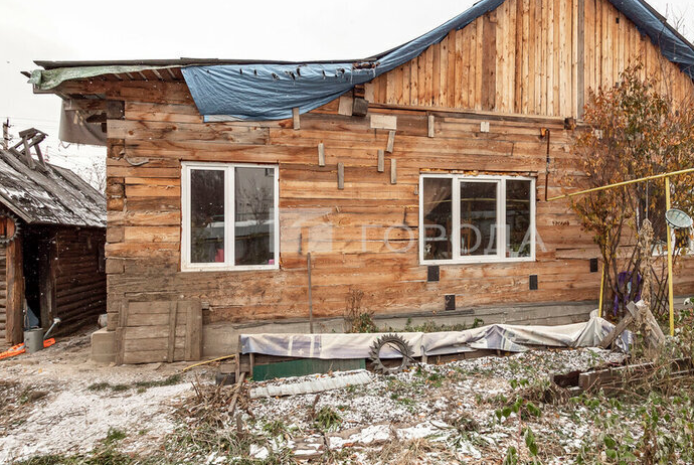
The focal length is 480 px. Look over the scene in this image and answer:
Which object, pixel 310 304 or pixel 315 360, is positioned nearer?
pixel 315 360

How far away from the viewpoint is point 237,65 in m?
6.84

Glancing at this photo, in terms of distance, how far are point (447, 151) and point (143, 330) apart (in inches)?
199

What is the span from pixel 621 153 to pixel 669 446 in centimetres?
530

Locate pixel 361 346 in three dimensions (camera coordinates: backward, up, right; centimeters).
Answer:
(-588, -142, 20)

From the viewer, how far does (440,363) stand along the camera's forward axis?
5.94m

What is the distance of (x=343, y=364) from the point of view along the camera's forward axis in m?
5.85

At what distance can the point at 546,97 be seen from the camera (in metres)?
8.06

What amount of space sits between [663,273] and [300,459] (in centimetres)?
642

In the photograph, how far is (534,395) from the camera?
426 centimetres

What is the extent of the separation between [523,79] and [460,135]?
5.24ft

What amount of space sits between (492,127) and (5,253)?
8926 millimetres

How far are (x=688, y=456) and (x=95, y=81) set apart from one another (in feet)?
24.8

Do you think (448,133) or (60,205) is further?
(60,205)

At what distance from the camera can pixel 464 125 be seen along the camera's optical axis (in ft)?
25.2

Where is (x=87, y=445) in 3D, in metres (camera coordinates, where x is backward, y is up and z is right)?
(-4.15, -1.77, -2.11)

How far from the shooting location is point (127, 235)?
6822 mm

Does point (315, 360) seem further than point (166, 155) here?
No

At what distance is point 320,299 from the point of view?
7.09 metres

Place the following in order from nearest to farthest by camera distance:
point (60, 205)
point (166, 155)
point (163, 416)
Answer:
point (163, 416), point (166, 155), point (60, 205)

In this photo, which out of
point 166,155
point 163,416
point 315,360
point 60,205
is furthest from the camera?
point 60,205

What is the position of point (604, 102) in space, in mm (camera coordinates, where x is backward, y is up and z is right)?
(-7314, 2045, 4065)

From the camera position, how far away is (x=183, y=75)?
6.60 m
